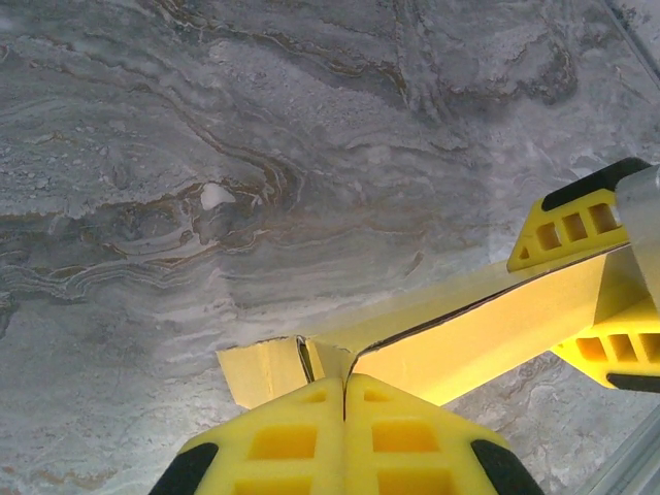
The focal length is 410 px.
depth from camera for the spot at (174,114)
Estimated at 0.274 metres.
What's farther from the viewpoint: the spot at (221,413) or the spot at (212,163)?
Looks like the spot at (212,163).
closest to cam between the spot at (515,353) and the spot at (380,28)?
Looks like the spot at (515,353).
Now find how far the spot at (380,28) is from the spot at (242,176).
roughly 0.210 metres
So is the spot at (231,255) further from the camera than 0.56 metres, would you say? Answer yes or no.
No.
distance camera the spot at (242,176)
Roughly 0.276 metres from the viewpoint.
